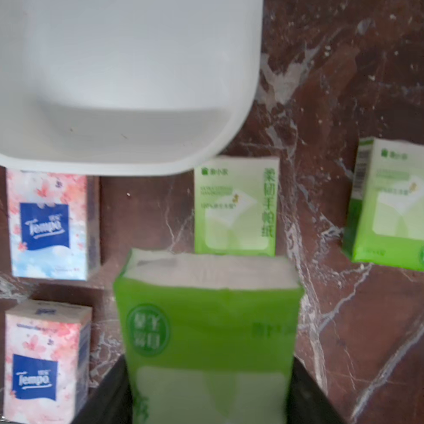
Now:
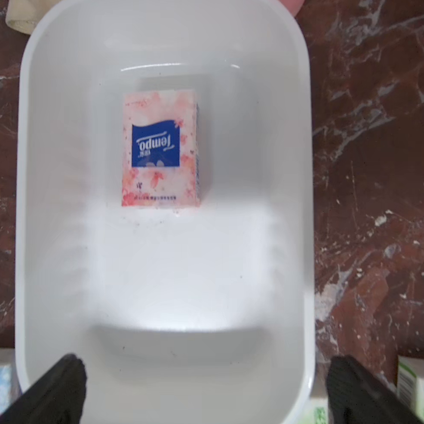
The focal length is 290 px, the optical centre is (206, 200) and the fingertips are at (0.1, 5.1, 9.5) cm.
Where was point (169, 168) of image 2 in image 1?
out of view
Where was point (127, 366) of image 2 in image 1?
[71, 142]
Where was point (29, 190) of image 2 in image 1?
out of view
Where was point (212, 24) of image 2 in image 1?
out of view
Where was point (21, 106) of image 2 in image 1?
out of view
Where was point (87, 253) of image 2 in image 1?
[25, 18]
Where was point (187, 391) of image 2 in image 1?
[131, 155]
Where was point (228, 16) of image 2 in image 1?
out of view
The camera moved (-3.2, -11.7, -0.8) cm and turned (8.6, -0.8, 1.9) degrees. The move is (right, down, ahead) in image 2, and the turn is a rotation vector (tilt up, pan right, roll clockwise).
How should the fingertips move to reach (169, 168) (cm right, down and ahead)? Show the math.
In image 1: out of view, so can't triangulate
Depth ≈ 19.3 cm
Right of the camera = (x - centre x) · depth / focal length = (169 - 206) · 19.3 / 290 = -2.5 cm
Down from the camera = (y - centre y) · depth / focal length = (168 - 200) · 19.3 / 290 = -2.1 cm
From the fingertips = (right, down, depth) - fingertips = (-2.5, -2.1, 19.3) - (0.1, 5.1, 9.5) = (-2.6, -7.2, 9.8) cm
Between the fingers? no
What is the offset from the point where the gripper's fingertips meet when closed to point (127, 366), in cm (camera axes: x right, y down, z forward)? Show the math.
In image 1: (71, 142)
Lens distortion: small, but non-square pixels can throw off triangulation
Depth ≈ 21.4 cm
Right of the camera ≈ -5.8 cm
Down from the camera ≈ 11.4 cm
From the fingertips = (right, down, depth) - fingertips = (-5.8, 11.4, 21.4) - (0.1, 5.1, 9.5) = (-5.9, 6.3, 11.9) cm
Between the fingers? no
